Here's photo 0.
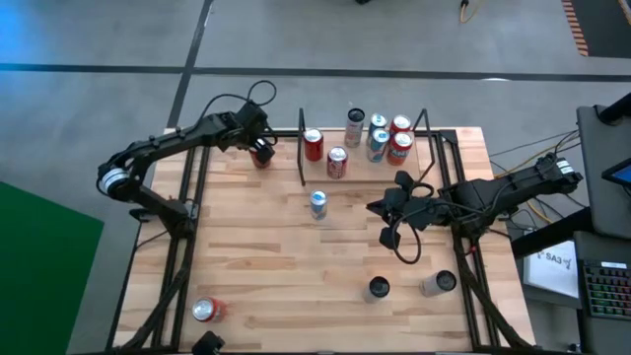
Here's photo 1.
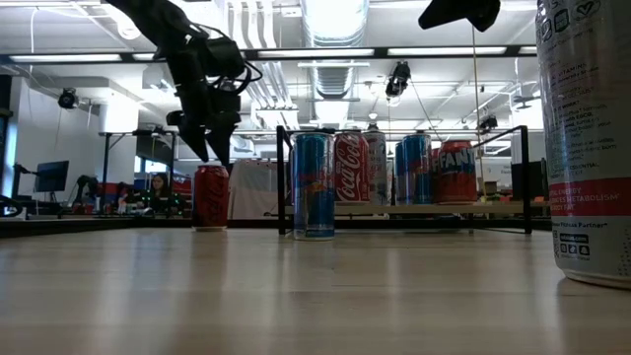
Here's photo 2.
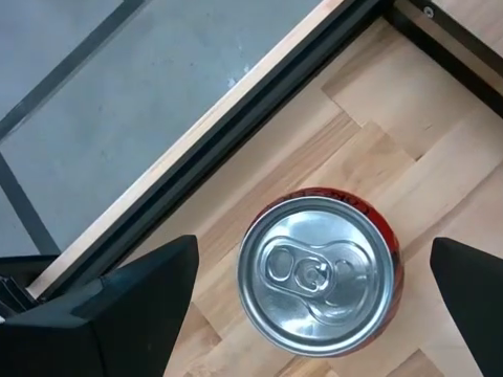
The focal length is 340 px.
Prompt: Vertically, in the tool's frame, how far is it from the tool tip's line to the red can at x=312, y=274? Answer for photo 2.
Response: down 1.0 centimetres

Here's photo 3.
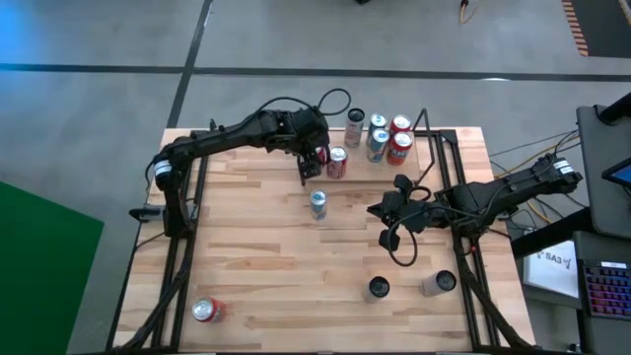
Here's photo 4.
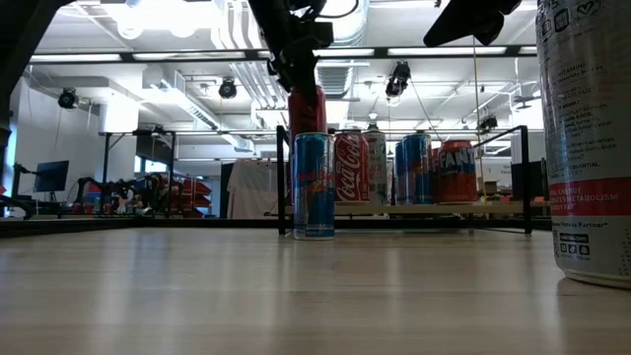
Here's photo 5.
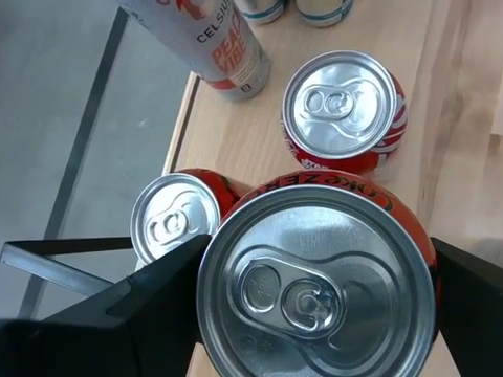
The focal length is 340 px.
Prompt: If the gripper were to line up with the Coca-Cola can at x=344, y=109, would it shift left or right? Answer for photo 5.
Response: right

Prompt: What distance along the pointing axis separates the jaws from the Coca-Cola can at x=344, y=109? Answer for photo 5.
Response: 6.7 centimetres

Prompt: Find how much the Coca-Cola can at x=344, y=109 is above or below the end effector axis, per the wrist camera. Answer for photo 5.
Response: up 3.7 centimetres

